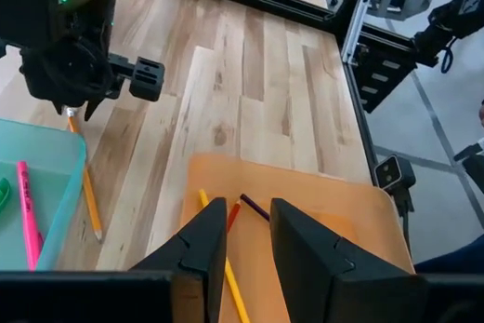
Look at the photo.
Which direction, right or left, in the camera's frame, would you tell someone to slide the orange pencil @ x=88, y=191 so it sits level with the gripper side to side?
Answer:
right
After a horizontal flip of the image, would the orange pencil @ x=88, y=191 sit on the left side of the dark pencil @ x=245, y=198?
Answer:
no
